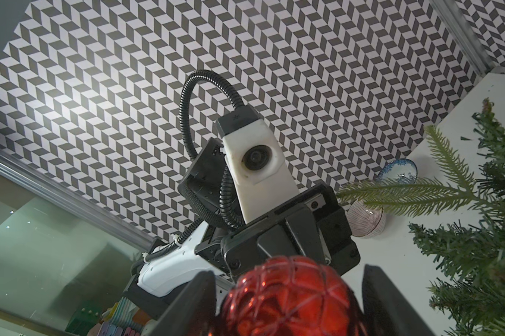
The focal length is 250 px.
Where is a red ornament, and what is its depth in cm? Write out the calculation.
Pixel: (289, 309)
Edges: (222, 304), (357, 304)
Span in pixels = 357 - 222 = 135 px
Physical span ≈ 4.3 cm
Distance = focal length × physical span / span in pixels = 250 × 4.3 / 135 = 8.0 cm
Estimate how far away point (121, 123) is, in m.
0.651
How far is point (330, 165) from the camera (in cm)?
76.2
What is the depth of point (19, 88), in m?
0.601
